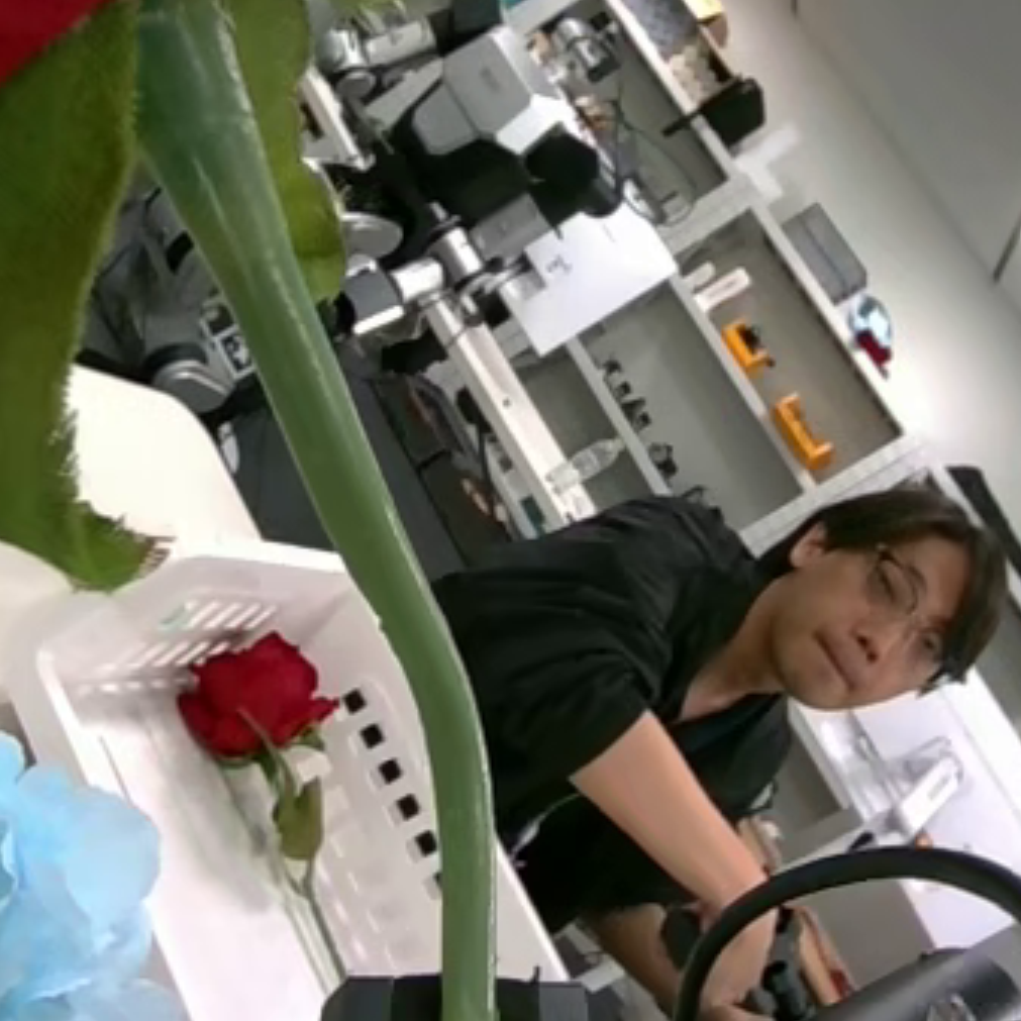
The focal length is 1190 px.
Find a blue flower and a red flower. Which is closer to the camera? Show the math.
Blue flower: pixel (1, 922), depth: about 32.2 cm
Red flower: pixel (259, 695), depth: about 69.1 cm
Compare the depths: 32.2 < 69.1
Closer: blue flower
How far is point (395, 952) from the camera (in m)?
0.730
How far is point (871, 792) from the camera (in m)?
2.792
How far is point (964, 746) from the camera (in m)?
2.749
